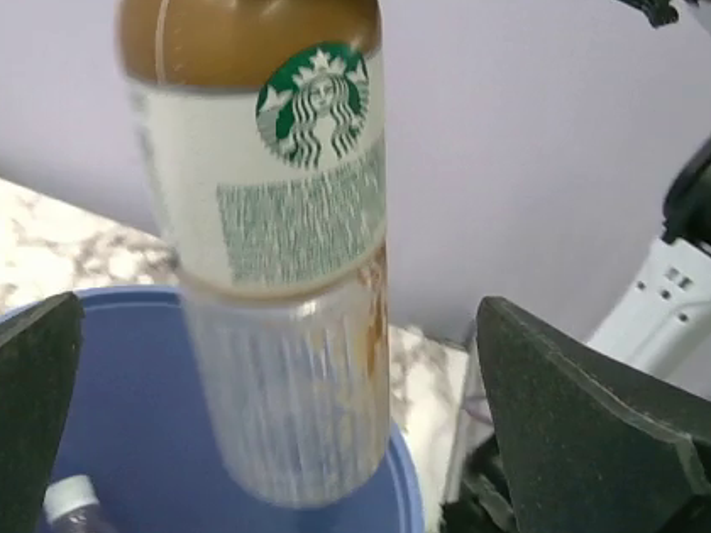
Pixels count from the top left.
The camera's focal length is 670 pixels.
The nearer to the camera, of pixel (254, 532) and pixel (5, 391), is pixel (5, 391).
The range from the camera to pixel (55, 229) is 82.7 centimeters.
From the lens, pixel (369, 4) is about 12.1 centimeters away.
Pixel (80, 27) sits 77.9 centimeters from the camera.
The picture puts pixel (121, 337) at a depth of 39.3 centimeters.
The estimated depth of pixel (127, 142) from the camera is 85.1 centimeters.
